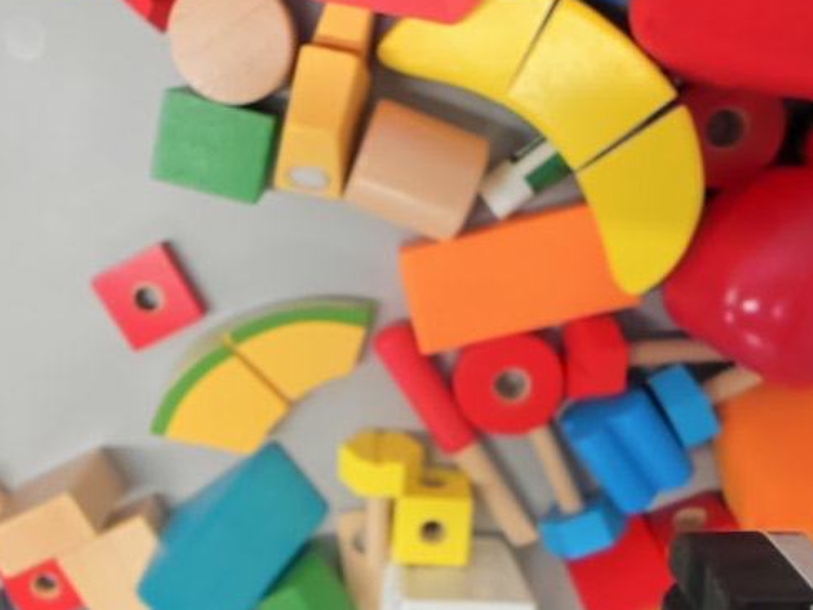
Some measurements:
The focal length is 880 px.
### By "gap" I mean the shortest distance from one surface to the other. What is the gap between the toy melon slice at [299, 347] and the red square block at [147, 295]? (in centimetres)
1.4 cm

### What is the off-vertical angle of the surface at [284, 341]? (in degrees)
80°

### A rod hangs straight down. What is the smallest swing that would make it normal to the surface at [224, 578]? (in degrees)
50°

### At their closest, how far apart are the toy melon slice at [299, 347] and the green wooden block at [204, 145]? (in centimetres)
4.6 cm

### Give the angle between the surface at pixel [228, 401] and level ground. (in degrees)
10°

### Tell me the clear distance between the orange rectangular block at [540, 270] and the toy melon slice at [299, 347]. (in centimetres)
1.6 cm

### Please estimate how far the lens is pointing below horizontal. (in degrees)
74°

